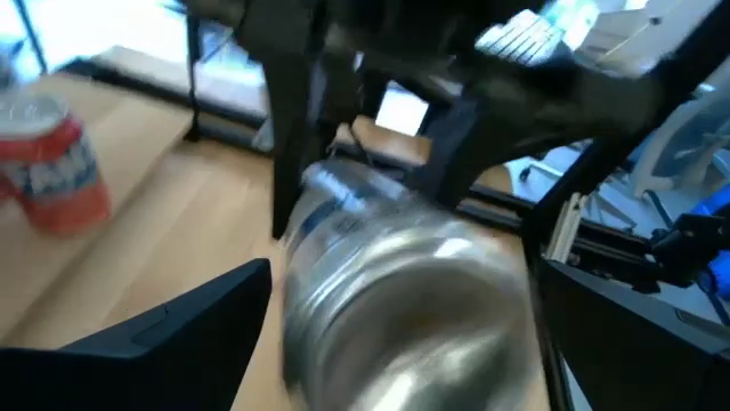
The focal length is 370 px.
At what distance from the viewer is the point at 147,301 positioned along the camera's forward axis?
0.37 m

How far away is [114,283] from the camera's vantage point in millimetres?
369

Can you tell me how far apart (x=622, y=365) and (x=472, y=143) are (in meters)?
0.09

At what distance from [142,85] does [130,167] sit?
7.97 inches

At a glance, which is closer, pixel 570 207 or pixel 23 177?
pixel 23 177

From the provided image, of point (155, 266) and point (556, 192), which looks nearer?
point (155, 266)

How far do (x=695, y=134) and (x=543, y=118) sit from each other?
1830 millimetres

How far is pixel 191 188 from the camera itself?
0.47 metres

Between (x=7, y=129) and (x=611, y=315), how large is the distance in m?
0.37

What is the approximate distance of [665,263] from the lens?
593mm

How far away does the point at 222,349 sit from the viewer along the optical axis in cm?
7.9

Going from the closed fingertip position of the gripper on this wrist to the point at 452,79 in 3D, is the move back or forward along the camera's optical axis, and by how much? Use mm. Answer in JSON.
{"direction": "forward", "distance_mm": 32}

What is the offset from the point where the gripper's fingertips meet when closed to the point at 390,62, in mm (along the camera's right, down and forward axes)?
(-2, -75, 30)

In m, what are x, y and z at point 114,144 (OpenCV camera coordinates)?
(-0.297, -0.076, 0.428)

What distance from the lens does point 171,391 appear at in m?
0.06

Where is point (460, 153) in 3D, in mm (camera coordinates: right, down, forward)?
(37, -22, 149)

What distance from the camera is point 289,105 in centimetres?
13.2

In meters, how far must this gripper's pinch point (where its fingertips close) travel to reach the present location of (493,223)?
0.49

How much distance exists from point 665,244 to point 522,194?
237mm

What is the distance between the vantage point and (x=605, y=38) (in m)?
2.56

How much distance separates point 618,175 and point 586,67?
1.80 meters

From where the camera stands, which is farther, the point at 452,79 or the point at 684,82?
the point at 684,82

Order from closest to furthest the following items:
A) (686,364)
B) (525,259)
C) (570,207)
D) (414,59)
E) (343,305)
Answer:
(686,364), (343,305), (414,59), (570,207), (525,259)

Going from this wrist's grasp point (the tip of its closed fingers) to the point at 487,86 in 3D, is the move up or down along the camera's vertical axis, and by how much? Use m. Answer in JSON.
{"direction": "up", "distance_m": 0.066}

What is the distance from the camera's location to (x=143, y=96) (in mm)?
527

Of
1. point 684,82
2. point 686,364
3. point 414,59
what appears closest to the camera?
point 686,364

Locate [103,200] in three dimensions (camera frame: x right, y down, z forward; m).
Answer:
(-0.251, -0.008, 0.346)
